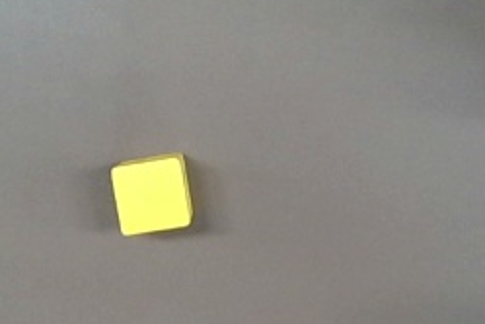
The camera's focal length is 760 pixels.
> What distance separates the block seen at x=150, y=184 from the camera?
0.534 metres
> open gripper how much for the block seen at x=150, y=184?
0.053 metres
